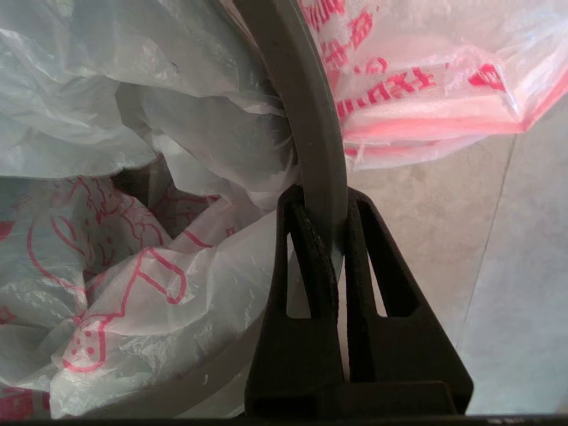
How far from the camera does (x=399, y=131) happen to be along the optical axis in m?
0.226

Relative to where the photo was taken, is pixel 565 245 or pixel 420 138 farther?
pixel 565 245

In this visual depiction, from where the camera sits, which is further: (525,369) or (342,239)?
(525,369)

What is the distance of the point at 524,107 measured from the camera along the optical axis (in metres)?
0.223

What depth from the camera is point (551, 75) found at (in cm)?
21.7

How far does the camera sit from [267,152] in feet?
0.441

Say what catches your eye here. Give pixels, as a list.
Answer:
- new bag [67,89]
- grey ring [309,123]

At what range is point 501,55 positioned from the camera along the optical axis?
208 mm

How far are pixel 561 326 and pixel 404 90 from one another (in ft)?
2.127

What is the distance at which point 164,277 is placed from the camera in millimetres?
151

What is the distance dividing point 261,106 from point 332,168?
0.112 feet

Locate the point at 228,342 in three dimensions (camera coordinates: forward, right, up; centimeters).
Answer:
(14.8, -2.2, -5.0)

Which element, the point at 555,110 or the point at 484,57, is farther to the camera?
the point at 555,110

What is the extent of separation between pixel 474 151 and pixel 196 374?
387 mm

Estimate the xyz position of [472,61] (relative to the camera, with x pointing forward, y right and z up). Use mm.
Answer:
(210, 107, 86)

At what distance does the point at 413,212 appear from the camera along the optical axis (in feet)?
1.488

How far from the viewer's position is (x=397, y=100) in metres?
0.220

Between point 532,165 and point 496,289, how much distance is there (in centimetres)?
21.1
